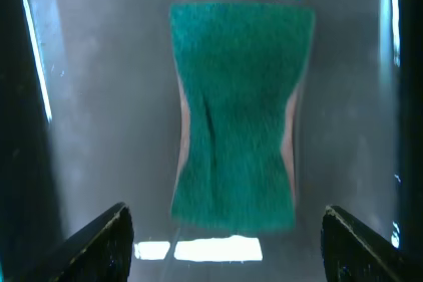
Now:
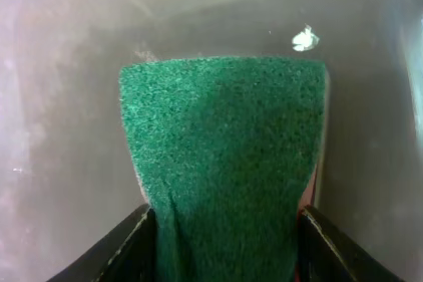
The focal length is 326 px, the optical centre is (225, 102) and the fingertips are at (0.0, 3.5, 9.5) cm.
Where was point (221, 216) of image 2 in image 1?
[236, 104]
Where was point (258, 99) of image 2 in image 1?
[267, 34]
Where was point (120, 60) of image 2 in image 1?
out of view
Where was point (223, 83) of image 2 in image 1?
[244, 22]
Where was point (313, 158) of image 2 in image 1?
[299, 73]
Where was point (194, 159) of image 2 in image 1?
[222, 71]
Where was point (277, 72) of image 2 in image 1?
[281, 16]
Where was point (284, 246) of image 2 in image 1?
[278, 126]
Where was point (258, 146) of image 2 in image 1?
[265, 64]
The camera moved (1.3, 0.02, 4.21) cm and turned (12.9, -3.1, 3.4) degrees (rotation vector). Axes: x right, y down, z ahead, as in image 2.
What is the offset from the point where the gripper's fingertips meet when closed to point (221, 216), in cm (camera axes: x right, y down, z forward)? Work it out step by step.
Match in image 1: (236, 104)
Lens distortion: small
Corrected for the turn = (236, 104) rotated by (-12.9, 3.1, -3.4) degrees = (257, 178)
Disparity in y = 178 - 216 = -38 px
Pixels from centre = 178 - 102 = 76 px
Depth = (focal length · move down - pixels from centre · move ahead) / disparity = (326 · 0.02 - 76 · 4.21) / (-38) = (6.52 - 319.96) / (-38) = -313.44 / (-38) = 8.2 cm
Right of the camera = (x - centre x) · depth / focal length = (221 - 225) · 8.2 / 326 = -0.1 cm
Down from the camera = (y - centre y) · depth / focal length = (216 - 102) · 8.2 / 326 = 2.9 cm
From the fingertips = (right, down, depth) - fingertips = (-0.1, 2.9, 8.2) - (0.0, 3.5, 9.5) = (-0.1, -0.6, -1.3) cm
Between the fingers? maybe
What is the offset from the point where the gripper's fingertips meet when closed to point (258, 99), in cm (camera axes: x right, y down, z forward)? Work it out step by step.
Match in image 1: (267, 34)
Lens distortion: small
Corrected for the turn = (267, 34) rotated by (-12.9, 3.1, -3.4) degrees = (282, 105)
Disparity in x = 282 - 258 = 24 px
Pixels from centre = 282 - 225 = 57 px
Depth = (focal length · move right - pixels from centre · move ahead) / disparity = (326 · 1.3 - 57 · 4.21) / 24 = (423.8 - 239.97) / 24 = 183.83 / 24 = 7.7 cm
Right of the camera = (x - centre x) · depth / focal length = (258 - 225) · 7.7 / 326 = 0.8 cm
Down from the camera = (y - centre y) · depth / focal length = (99 - 102) · 7.7 / 326 = -0.1 cm
From the fingertips = (right, down, depth) - fingertips = (0.8, -0.1, 7.7) - (0.0, 3.5, 9.5) = (0.8, -3.6, -1.8) cm
Between the fingers? no
